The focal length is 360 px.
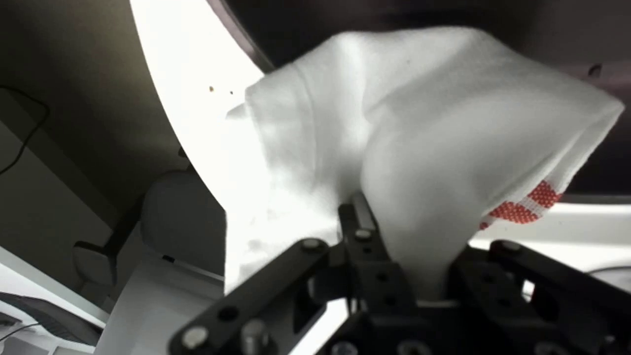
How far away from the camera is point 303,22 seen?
0.599 feet

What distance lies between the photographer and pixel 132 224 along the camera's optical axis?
103.8cm

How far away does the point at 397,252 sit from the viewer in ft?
0.411

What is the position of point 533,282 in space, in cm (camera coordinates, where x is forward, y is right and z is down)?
(10.8, 6.5, 3.1)

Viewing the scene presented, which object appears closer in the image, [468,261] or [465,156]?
[468,261]

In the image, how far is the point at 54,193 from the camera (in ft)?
5.519

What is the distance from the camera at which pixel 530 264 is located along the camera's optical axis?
110 millimetres

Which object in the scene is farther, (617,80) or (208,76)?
(208,76)

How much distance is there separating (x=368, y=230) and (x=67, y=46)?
4.720 feet

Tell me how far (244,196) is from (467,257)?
0.319 ft

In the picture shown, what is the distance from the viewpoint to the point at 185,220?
3.220ft

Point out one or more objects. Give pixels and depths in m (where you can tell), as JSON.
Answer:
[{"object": "red-checked strip", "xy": [517, 212]}, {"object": "black pan", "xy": [562, 34], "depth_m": 0.173}, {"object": "white towel", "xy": [423, 128], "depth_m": 0.133}]

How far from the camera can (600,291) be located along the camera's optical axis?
9.7 cm

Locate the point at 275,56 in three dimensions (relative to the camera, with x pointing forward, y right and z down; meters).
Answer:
(0.178, -0.020, -0.060)

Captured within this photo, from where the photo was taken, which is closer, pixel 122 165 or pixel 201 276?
pixel 201 276

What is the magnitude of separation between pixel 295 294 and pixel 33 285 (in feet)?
3.419

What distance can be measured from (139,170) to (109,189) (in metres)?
0.313

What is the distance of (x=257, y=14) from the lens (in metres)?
0.167
